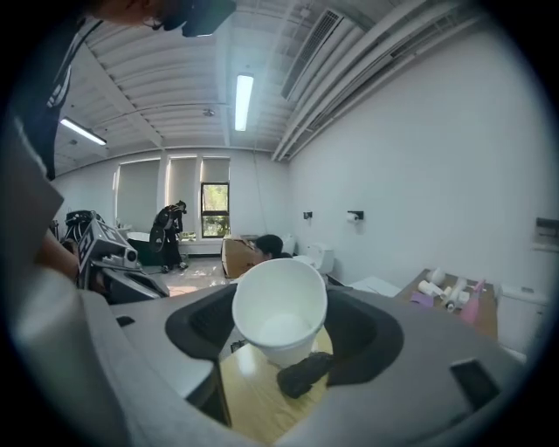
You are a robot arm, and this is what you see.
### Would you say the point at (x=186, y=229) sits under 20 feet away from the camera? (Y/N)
Y.

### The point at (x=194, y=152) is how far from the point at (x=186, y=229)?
About 5.6 feet, straight-line.

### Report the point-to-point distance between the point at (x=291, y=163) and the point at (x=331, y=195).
approx 5.1 feet

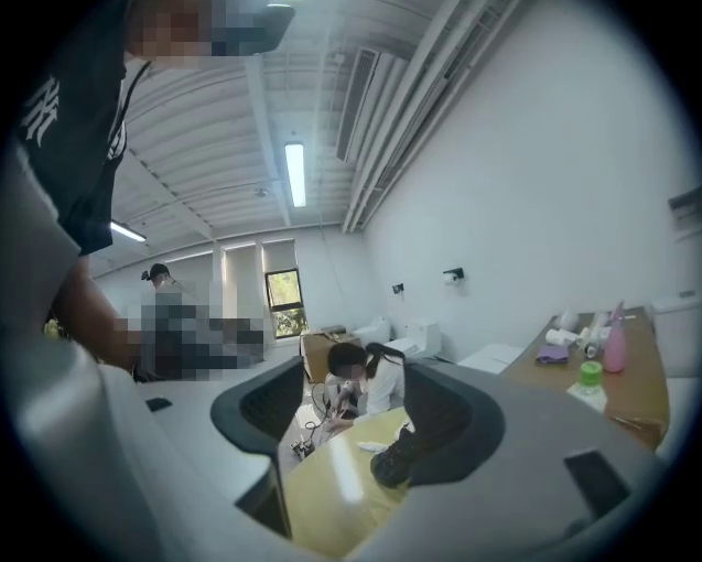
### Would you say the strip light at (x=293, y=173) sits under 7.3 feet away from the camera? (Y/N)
Y.

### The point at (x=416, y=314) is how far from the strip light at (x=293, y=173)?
About 7.0 feet, straight-line.

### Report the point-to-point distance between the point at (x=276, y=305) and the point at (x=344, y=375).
approx 8.1 feet

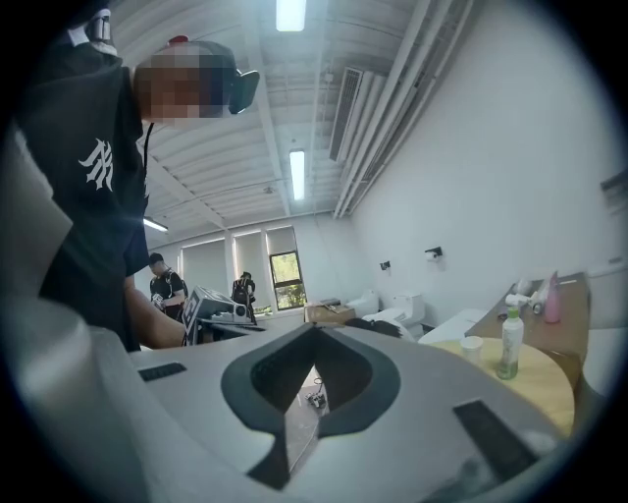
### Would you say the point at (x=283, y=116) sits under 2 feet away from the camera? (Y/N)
N.

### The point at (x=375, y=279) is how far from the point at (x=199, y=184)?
About 11.0 feet, straight-line.

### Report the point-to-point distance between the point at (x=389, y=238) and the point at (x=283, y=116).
approx 6.7 feet

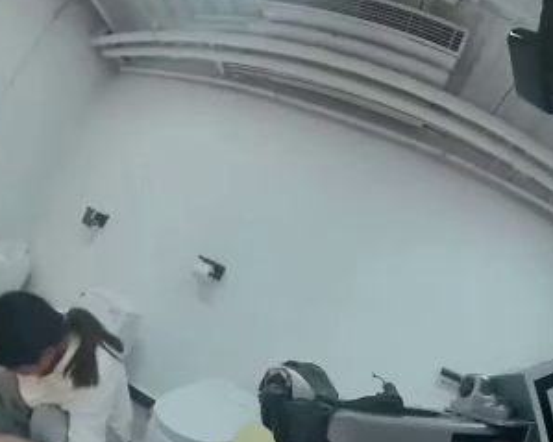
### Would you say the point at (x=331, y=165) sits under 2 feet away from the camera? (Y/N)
N.

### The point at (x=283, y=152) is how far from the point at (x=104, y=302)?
About 4.6 feet, straight-line.

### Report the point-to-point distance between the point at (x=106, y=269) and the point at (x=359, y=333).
approx 5.5 feet

